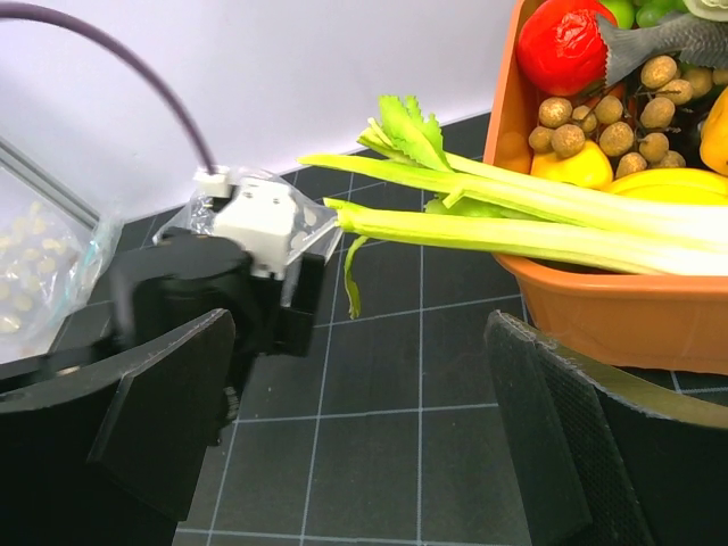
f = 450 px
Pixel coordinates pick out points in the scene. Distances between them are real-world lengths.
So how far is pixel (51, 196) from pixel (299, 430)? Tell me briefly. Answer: The distance is about 27.5 inches.
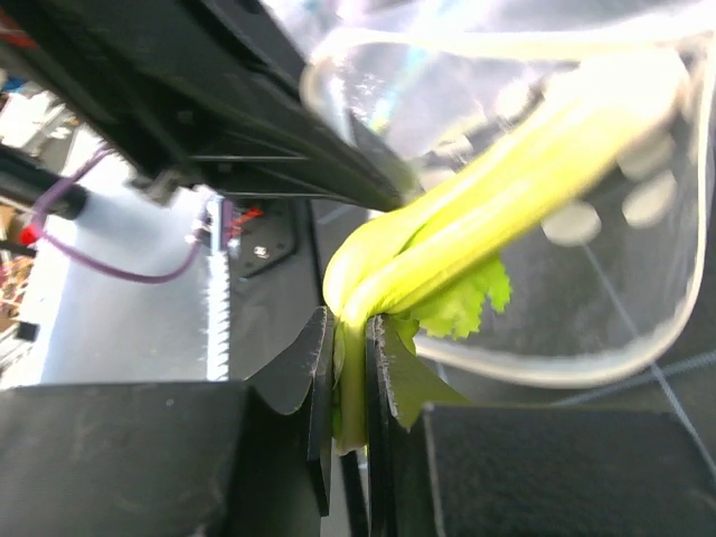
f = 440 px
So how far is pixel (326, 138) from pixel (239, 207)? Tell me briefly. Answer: The distance is about 12.9 inches.
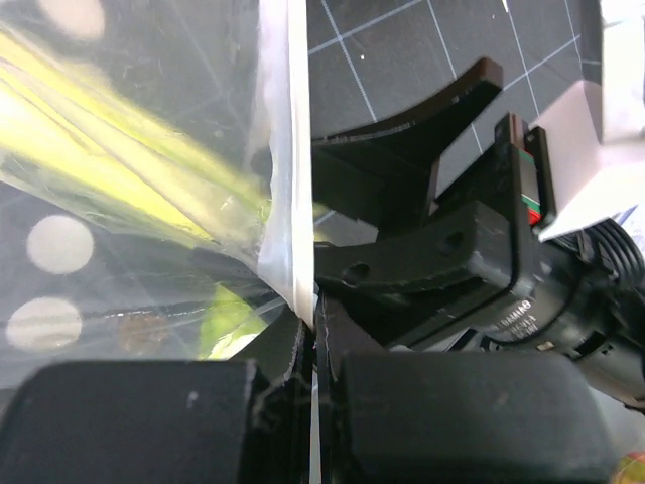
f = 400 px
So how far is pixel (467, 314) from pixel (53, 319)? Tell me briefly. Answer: The distance is about 8.5 inches.
